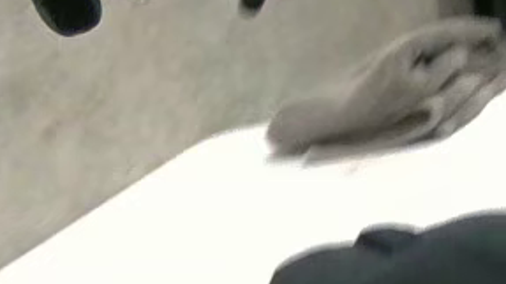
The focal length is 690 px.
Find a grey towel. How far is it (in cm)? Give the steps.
Position in the image: (427, 85)
Endpoints: (372, 60), (419, 139)
Apparent size = √((419 - 372)² + (139 - 60)²) = 92 px
Physical size ≈ 8.3 cm
Distance = focal length · physical size / apparent size = 690 · 8.3 / 92 = 62.3 cm
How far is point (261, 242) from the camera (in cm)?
54.3
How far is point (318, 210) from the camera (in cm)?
56.2
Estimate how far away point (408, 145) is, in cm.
63.5
